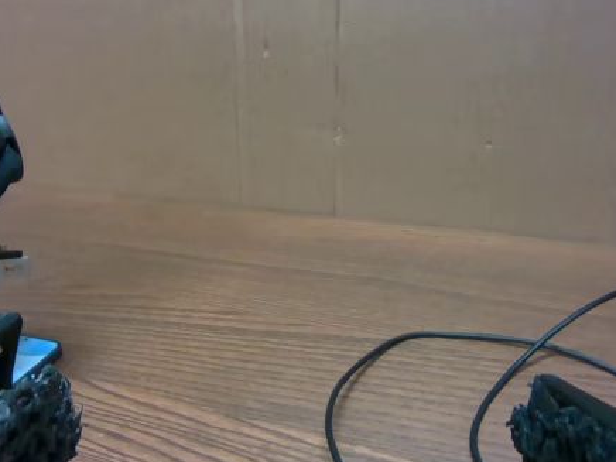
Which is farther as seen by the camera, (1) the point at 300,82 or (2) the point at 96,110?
(2) the point at 96,110

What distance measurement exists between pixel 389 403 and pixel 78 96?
663 millimetres

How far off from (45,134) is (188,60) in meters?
0.312

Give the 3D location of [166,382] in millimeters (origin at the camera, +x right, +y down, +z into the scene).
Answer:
(-113, 120, 364)

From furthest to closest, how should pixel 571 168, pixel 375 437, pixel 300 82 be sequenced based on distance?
pixel 300 82 > pixel 571 168 > pixel 375 437

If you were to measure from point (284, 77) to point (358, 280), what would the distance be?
0.293 metres

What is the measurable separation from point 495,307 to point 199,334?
0.929 feet

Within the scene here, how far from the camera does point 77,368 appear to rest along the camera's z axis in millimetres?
382

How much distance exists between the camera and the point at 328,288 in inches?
19.10

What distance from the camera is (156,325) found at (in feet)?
1.418

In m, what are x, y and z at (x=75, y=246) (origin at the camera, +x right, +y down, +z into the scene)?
(-0.299, 0.020, 0.587)

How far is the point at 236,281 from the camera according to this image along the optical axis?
501 millimetres

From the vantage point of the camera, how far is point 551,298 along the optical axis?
1.500 feet

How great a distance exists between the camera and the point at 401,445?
0.306m

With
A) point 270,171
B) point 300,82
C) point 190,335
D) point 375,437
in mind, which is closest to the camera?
point 375,437

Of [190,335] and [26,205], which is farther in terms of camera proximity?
[26,205]

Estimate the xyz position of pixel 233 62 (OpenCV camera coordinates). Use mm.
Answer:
(-101, -229, 623)

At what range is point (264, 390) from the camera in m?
0.354

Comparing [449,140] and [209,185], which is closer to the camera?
[449,140]

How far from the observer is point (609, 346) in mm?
391

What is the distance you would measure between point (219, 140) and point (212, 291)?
274mm

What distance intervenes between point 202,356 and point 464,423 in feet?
0.699

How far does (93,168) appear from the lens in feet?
2.501
